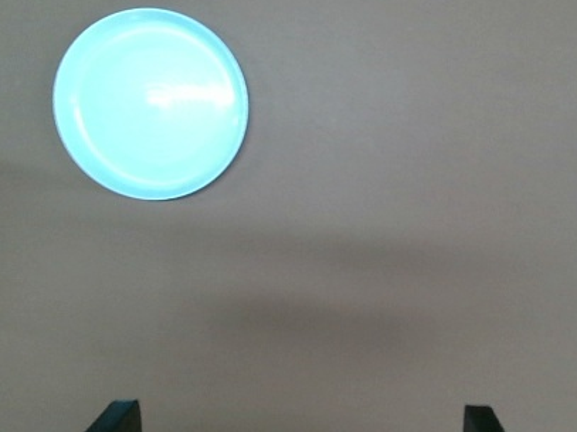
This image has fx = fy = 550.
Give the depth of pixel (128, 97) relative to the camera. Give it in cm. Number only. 56.4
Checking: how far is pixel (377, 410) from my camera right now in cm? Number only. 60.9
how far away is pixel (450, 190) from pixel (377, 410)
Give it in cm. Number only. 25.9
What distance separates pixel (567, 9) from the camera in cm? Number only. 55.4
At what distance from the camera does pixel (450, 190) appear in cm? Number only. 57.8
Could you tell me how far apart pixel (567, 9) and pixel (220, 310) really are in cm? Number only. 49.0
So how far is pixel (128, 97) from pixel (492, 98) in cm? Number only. 37.6
